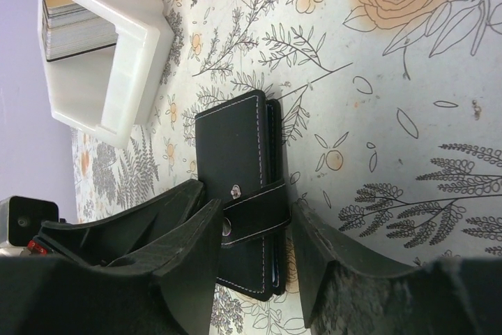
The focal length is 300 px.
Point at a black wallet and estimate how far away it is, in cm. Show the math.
Position in the image: (238, 125)
Edge pixels: (235, 97), (253, 297)
Size in the image = √((253 − 235)² + (297 − 97)²) = 201 px
Real size ≈ 10.8 cm
Distance = focal length × real size ÷ size in the image = 300 × 10.8 ÷ 201 = 16.1 cm
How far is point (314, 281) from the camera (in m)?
0.090
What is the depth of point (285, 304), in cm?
16.4
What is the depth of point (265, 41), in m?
0.164
